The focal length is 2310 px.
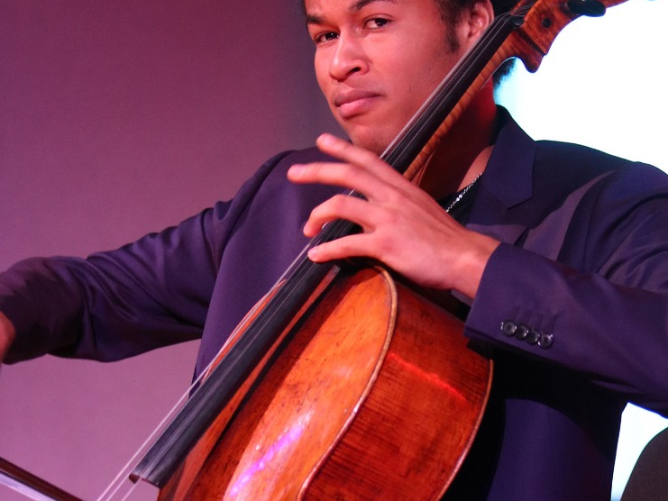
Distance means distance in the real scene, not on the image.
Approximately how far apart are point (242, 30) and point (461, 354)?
439 centimetres

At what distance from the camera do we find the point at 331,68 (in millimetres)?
2560

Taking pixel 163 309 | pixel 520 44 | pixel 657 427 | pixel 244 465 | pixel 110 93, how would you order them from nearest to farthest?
pixel 244 465
pixel 520 44
pixel 163 309
pixel 657 427
pixel 110 93

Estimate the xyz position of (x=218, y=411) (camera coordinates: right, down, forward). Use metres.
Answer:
(-0.11, 0.15, 2.12)

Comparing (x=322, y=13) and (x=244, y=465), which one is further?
(x=322, y=13)

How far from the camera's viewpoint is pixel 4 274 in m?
2.65

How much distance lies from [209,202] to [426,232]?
4217 mm

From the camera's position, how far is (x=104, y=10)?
5872 millimetres

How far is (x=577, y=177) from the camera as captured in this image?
8.33 ft

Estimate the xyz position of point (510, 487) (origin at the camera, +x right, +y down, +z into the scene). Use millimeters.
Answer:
(170, 227, 2224)

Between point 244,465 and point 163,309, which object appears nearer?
point 244,465

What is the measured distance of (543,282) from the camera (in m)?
2.01

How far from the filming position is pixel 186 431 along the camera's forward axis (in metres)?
2.10

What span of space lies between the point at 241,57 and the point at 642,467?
11.6 ft

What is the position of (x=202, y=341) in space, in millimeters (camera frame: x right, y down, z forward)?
(-154, 106, 2711)

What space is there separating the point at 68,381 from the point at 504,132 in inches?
125

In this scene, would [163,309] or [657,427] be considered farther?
[657,427]

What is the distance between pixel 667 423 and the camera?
15.2ft

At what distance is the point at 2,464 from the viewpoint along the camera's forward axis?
1.81 m

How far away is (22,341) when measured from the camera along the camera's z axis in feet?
8.27

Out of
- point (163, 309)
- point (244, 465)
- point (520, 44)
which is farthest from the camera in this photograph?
point (163, 309)

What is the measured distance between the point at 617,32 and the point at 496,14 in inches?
79.7

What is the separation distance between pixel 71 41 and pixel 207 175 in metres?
0.63
